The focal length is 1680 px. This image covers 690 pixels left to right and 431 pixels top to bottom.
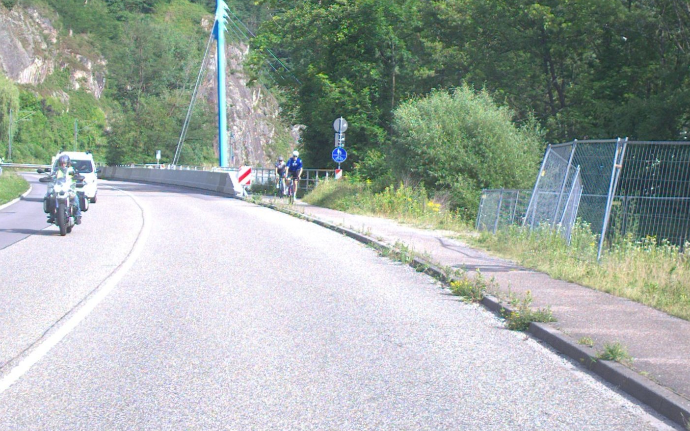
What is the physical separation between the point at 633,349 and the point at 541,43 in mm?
54431

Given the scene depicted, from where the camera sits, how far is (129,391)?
36.6ft

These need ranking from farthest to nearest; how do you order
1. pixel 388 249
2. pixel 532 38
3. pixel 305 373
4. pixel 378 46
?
pixel 378 46, pixel 532 38, pixel 388 249, pixel 305 373

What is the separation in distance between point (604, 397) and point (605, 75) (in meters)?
52.2

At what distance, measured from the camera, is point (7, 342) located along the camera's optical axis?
1410cm

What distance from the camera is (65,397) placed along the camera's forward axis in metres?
10.8

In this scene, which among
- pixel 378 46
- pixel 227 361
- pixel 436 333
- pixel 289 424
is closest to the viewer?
pixel 289 424

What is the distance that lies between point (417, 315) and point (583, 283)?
3975 mm

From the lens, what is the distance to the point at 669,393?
1080 cm

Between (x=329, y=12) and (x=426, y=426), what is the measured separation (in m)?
62.4

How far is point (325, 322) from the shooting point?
1606 centimetres

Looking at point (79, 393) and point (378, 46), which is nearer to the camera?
point (79, 393)

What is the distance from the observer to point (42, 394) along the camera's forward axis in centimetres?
1100

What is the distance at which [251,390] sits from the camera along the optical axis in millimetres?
11325

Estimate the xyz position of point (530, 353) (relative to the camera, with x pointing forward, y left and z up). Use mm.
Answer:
(13792, -1516, -1121)

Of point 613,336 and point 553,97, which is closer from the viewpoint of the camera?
point 613,336

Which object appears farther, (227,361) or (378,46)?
(378,46)

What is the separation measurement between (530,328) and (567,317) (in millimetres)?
394

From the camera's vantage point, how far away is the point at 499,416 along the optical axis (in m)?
10.3

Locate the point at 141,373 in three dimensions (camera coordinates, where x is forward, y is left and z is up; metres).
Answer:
(12.14, 1.47, -1.14)

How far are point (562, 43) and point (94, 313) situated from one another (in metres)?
50.5

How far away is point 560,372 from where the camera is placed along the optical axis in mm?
12545

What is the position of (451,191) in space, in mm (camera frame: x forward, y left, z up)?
(50717, -3202, 703)
